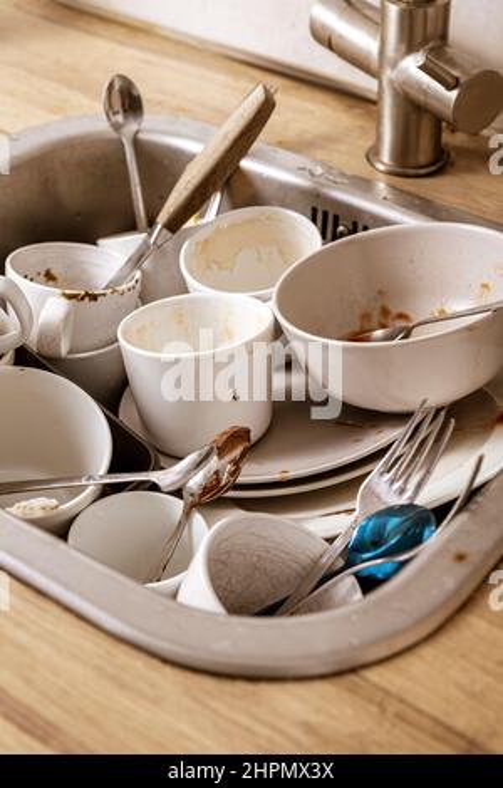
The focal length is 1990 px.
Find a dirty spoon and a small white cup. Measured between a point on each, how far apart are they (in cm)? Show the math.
Dirty spoon: at (208, 485), depth ≈ 126.0 cm
Small white cup: at (255, 565), depth ≈ 119.8 cm
Gap across the image ≈ 5.4 cm
Depth gap = 126.0 - 119.8 = 6.2 cm
Straight-line distance = √(gap across the image² + depth gap²) = √(5.4² + 6.2²) = 8.2 cm
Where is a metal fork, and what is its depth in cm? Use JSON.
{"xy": [386, 487], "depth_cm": 125.8}
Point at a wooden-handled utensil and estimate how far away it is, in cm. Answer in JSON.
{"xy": [205, 175], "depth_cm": 149.3}
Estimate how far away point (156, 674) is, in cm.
108.8
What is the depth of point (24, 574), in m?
1.144
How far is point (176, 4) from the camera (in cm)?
177.4
